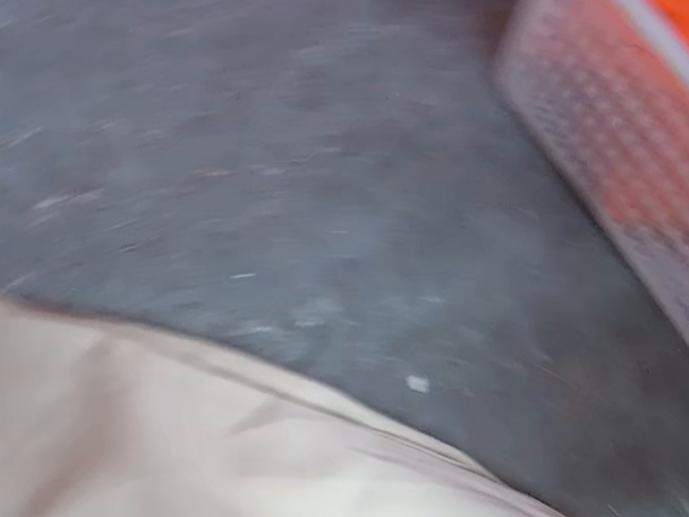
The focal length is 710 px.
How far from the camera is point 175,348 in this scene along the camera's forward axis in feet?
0.973

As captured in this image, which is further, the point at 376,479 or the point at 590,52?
the point at 590,52

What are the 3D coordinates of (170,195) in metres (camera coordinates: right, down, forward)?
(-0.088, -0.029, 0.352)

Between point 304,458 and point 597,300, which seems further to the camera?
point 597,300

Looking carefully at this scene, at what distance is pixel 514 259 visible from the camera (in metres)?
0.447

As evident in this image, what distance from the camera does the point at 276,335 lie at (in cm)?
34.1

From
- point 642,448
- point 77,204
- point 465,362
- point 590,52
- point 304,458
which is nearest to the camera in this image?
point 304,458

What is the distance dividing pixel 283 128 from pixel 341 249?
0.249ft

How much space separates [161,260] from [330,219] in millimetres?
102

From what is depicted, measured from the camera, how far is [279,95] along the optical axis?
0.427 meters

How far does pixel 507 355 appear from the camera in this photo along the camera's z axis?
15.92 inches

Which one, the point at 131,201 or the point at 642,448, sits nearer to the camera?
the point at 131,201

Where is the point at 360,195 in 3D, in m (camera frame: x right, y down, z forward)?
(0.004, -0.031, 0.414)

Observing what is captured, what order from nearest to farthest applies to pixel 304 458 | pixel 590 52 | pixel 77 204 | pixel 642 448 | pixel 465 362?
pixel 304 458 < pixel 77 204 < pixel 465 362 < pixel 642 448 < pixel 590 52

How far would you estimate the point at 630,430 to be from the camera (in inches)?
16.47

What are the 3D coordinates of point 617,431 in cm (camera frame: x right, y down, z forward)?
(13.6, 8.7, 41.4)

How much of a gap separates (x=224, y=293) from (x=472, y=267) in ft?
0.498

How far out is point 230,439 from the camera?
11.06 inches

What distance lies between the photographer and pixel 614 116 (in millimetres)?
448

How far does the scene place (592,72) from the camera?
451mm

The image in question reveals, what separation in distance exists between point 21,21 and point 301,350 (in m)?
0.219

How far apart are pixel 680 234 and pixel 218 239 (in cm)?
25.0

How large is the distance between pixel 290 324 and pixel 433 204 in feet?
0.423
